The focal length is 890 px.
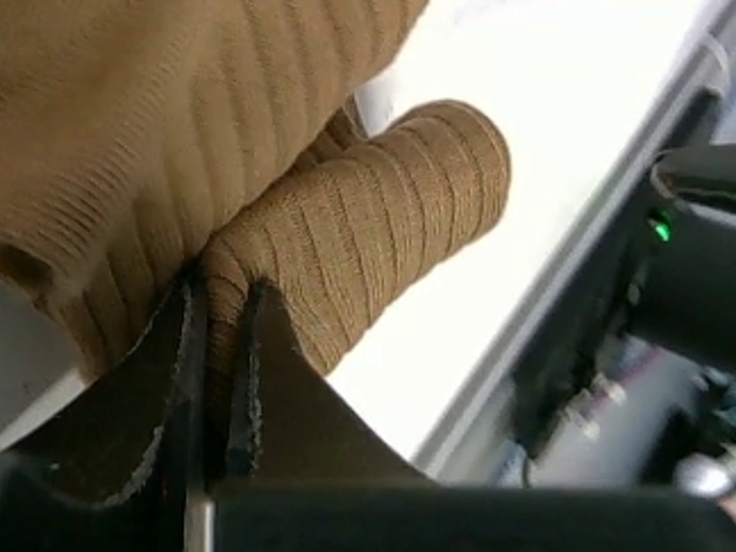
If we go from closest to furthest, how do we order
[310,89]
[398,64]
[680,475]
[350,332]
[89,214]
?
[89,214]
[310,89]
[350,332]
[398,64]
[680,475]

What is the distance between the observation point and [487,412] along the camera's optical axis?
0.344 m

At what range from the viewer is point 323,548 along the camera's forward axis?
0.107ft

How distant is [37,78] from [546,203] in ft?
0.783

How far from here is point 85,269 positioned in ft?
0.364

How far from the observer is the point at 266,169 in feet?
0.451

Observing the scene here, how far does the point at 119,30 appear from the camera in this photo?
114 mm

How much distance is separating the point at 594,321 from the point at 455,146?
0.804ft

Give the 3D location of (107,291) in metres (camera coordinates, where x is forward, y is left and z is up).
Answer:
(0.120, 0.036, -0.002)

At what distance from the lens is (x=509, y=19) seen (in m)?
0.239

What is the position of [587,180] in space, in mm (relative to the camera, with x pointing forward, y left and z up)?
(353, -84, 38)

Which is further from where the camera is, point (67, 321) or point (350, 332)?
point (350, 332)

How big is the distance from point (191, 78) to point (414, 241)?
2.16 inches

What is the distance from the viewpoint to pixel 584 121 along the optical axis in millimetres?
326

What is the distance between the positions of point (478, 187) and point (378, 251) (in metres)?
0.023

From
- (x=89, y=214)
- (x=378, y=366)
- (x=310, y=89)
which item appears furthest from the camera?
(x=378, y=366)

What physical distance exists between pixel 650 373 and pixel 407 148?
0.476 meters

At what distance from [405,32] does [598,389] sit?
13.32 inches

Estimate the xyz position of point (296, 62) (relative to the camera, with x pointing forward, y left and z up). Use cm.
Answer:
(13.3, 1.1, 3.3)

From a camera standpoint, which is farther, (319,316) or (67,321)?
(319,316)

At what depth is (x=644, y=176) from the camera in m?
0.404

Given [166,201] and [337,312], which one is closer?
[166,201]

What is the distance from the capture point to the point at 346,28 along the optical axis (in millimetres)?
139
